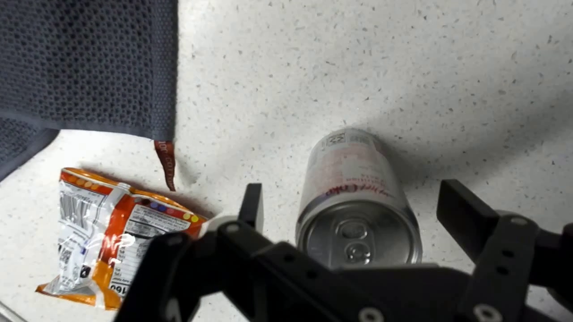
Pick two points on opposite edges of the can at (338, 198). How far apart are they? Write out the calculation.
Physical span: about 4.7 cm
Edge pixels: (300, 201), (404, 194)
Apparent span = sqrt((404 - 300)^2 + (201 - 194)^2) = 104 px
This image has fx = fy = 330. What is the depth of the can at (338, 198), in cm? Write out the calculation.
Depth = focal length * physical span / apparent span = 330 * 4.7 / 104 = 14.9 cm
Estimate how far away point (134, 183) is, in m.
0.258
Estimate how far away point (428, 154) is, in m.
0.221
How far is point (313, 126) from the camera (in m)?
0.224
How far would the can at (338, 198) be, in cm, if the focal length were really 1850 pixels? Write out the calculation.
Depth = focal length * physical span / apparent span = 1850 * 4.7 / 104 = 83.6 cm
